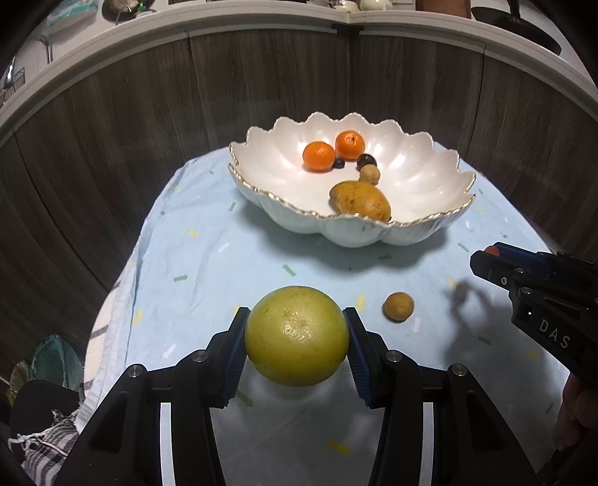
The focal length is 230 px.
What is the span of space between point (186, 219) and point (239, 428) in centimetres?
22.8

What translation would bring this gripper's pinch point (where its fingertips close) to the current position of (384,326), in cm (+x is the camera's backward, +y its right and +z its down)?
(-2.7, 6.6, 2.0)

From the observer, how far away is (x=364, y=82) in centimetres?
49.7

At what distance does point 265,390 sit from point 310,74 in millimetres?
643

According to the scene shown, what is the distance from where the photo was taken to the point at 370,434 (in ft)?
0.341

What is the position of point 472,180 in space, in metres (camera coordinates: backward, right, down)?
(-0.182, 0.188, -0.078)

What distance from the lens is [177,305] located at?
0.175 metres

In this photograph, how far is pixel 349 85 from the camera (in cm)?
54.0

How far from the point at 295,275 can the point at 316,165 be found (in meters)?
0.169

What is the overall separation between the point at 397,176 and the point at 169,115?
430mm

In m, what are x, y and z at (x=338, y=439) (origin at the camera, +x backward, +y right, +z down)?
(-0.104, 0.025, 0.112)

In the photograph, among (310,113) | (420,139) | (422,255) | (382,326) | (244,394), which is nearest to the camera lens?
(244,394)

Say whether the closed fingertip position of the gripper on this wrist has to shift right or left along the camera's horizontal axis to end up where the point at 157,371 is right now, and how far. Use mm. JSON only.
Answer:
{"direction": "left", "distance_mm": 52}

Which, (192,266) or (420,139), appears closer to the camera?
(192,266)

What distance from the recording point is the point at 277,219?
182 mm

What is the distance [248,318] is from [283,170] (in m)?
0.247

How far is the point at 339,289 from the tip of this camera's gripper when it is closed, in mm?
64

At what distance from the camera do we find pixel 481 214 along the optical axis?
24.2cm

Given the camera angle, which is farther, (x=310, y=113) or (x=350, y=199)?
(x=310, y=113)

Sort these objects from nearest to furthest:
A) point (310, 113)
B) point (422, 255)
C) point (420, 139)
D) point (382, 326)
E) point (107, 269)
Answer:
point (382, 326) → point (422, 255) → point (420, 139) → point (107, 269) → point (310, 113)

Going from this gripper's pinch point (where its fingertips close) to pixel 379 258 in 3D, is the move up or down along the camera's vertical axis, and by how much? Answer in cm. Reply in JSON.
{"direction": "up", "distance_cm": 3.1}

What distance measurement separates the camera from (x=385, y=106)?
498 millimetres

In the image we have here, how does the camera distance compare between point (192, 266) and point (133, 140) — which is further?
point (133, 140)

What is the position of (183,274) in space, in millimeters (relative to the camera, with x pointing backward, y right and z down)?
(-198, -107, 20)

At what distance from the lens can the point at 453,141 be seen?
39.7cm

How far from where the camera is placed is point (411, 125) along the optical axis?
1.538ft

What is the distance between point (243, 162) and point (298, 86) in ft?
1.306
